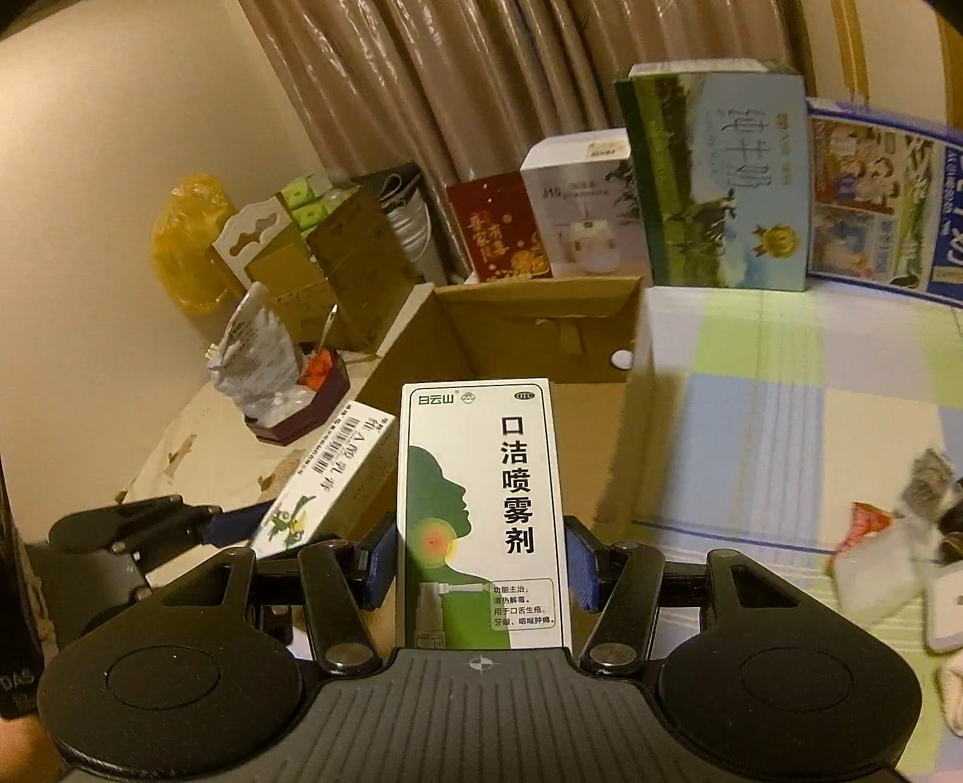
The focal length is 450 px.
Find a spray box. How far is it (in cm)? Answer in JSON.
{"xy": [483, 577], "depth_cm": 12.2}
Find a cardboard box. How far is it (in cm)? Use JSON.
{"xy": [579, 180], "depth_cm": 46.1}
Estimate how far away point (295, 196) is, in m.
1.245
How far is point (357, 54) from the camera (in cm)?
119.6
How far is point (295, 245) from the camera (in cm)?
103.7
